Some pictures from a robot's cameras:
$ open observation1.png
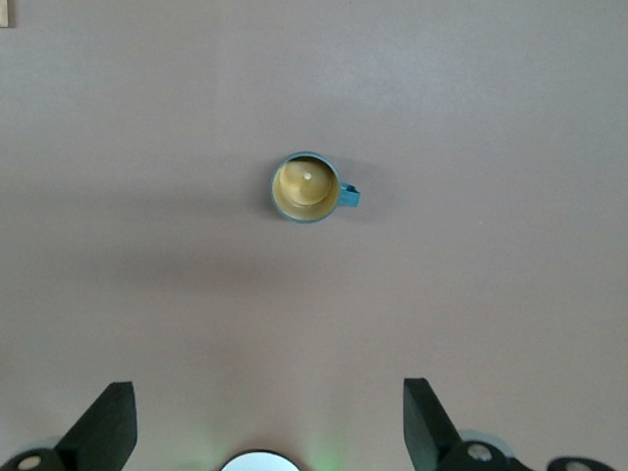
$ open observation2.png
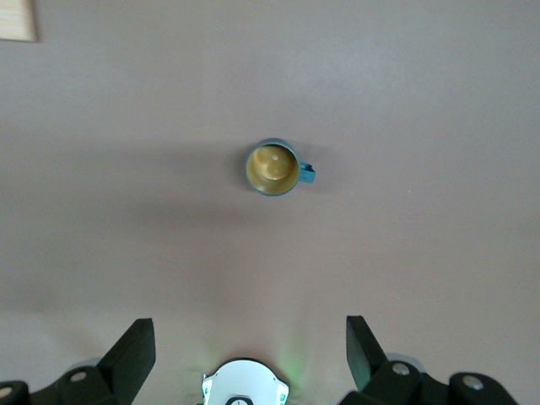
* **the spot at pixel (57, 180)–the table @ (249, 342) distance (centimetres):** 49.6
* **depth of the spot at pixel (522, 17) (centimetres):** 49.0
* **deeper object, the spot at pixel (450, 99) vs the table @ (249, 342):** table @ (249, 342)
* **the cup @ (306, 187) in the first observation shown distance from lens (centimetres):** 61.4
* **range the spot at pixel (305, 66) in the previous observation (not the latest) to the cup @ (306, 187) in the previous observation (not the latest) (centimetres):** 15.8
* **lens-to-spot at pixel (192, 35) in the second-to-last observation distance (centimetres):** 57.6
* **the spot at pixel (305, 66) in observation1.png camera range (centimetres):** 58.4
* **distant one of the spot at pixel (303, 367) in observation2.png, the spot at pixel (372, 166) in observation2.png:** spot at pixel (303, 367) in observation2.png
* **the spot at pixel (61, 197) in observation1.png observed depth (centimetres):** 63.0
